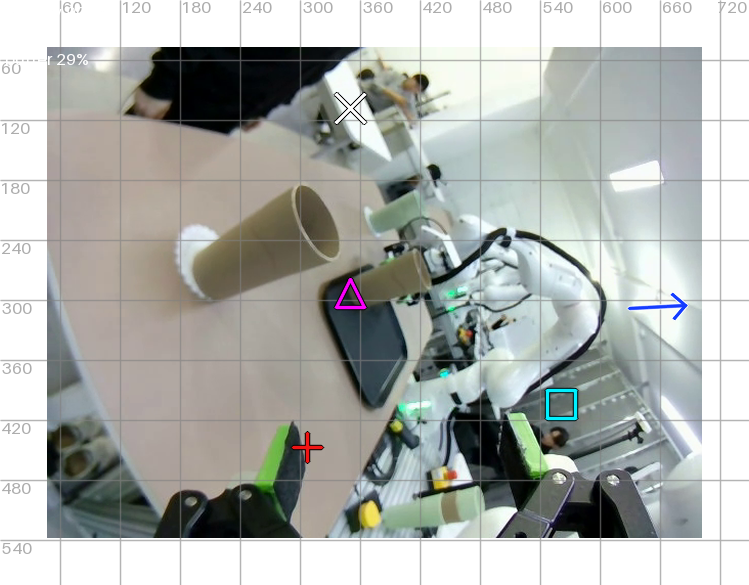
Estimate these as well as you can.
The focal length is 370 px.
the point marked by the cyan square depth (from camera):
4.47m
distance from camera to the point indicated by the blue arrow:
2.58m
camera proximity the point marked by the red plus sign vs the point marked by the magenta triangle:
the point marked by the red plus sign
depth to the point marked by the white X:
1.42m
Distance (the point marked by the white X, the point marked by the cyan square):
4.59m
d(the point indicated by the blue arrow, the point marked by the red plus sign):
3.61m
